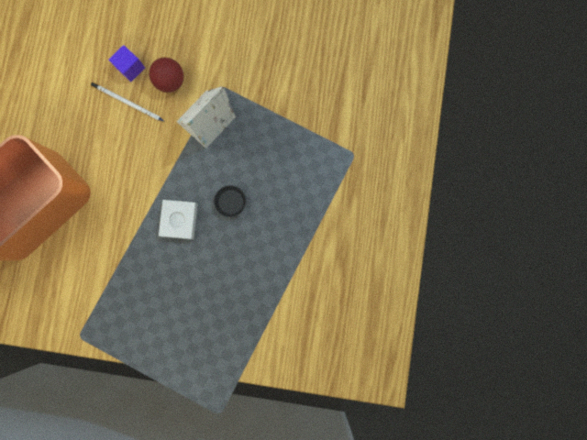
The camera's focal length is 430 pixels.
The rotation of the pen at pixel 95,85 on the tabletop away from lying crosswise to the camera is 28 degrees.
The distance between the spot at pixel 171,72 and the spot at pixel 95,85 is 15.0 centimeters.
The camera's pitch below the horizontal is 84 degrees.
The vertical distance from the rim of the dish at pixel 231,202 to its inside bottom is 0.9 centimeters.
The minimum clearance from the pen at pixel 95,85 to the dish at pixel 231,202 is 15.5 centimeters.
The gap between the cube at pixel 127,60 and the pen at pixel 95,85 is 3.1 centimeters.
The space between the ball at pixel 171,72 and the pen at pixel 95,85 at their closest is 4.0 centimeters.
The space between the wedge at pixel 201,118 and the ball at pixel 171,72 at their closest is 3.4 centimeters.
